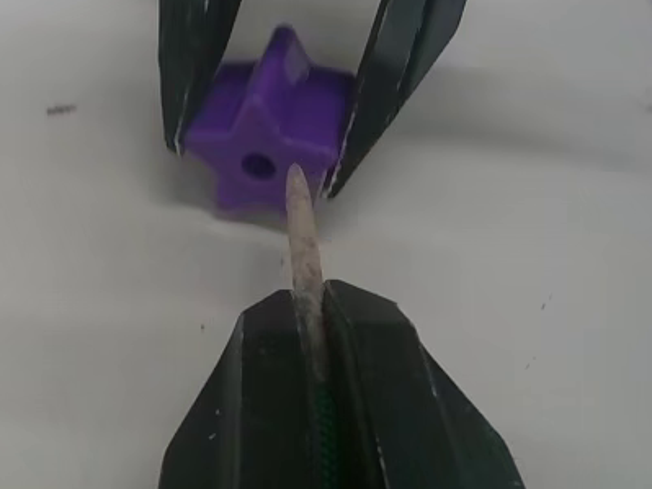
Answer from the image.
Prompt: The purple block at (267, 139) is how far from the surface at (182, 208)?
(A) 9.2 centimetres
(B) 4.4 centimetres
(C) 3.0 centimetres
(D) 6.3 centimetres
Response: (C)

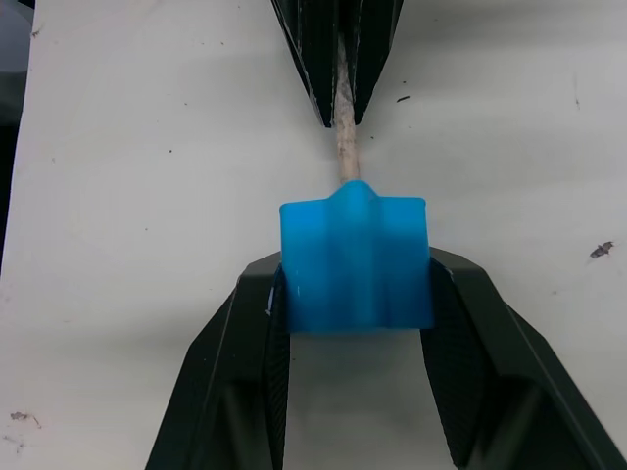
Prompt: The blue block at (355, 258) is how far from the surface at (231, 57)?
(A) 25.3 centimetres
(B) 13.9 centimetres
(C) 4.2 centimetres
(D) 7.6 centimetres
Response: (D)

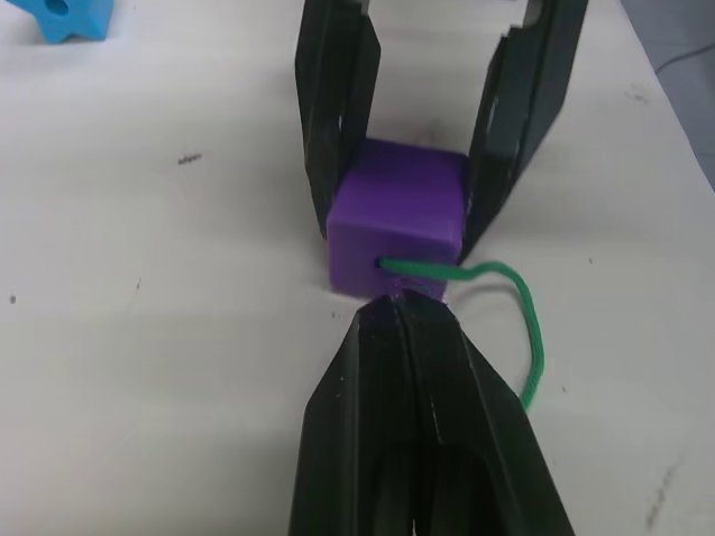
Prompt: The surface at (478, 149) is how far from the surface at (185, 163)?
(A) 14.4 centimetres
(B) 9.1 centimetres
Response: (B)

